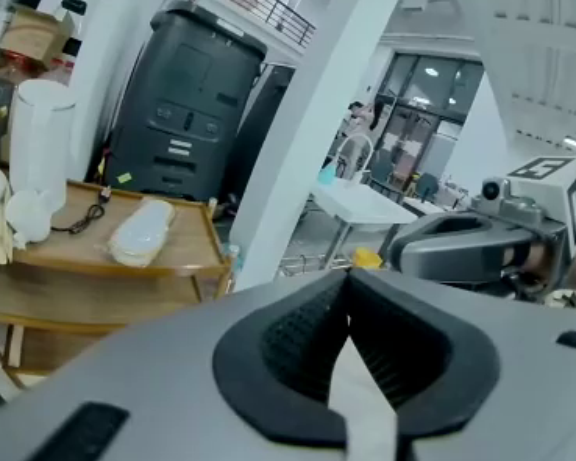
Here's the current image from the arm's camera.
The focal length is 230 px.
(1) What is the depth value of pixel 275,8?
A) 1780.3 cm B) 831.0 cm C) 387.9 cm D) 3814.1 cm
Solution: C
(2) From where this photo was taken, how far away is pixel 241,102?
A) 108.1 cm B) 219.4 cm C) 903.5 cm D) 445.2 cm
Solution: A
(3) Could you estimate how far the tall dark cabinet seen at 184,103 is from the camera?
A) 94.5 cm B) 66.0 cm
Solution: A
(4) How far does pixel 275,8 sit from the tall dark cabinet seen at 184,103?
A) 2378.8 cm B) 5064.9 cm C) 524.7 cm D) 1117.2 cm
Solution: C
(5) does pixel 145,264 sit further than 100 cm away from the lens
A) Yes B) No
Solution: B
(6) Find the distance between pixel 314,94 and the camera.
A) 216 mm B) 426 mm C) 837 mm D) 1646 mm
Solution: C
